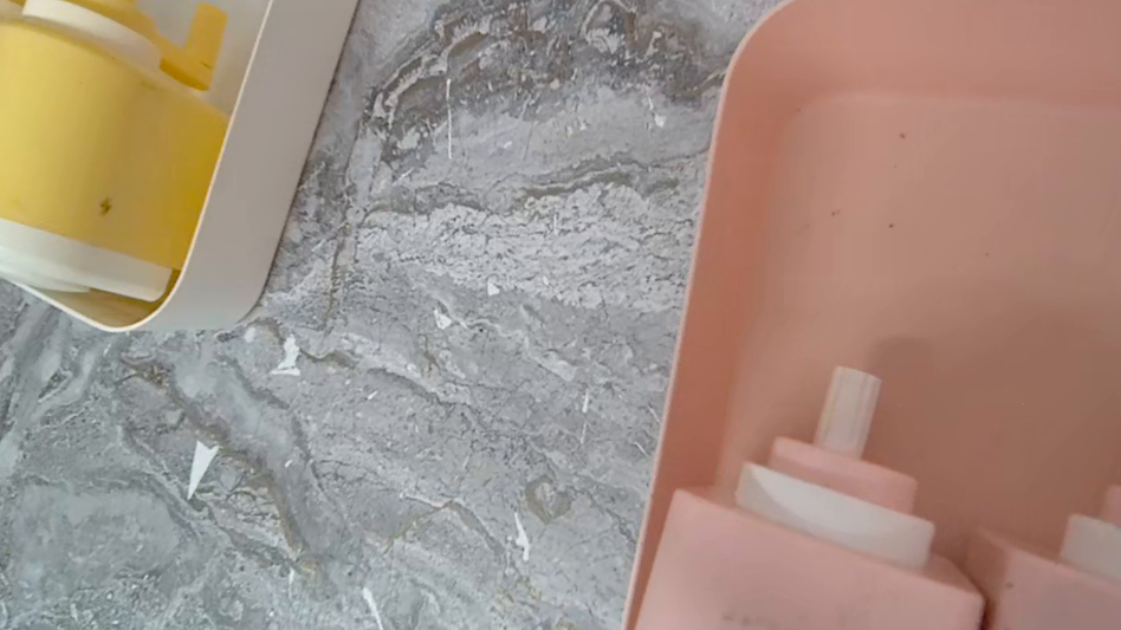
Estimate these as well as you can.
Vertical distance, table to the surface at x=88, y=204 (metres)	0.068
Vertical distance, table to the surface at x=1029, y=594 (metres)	0.077
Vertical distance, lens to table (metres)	0.218
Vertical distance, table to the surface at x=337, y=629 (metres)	0.000
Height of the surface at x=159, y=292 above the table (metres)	0.038
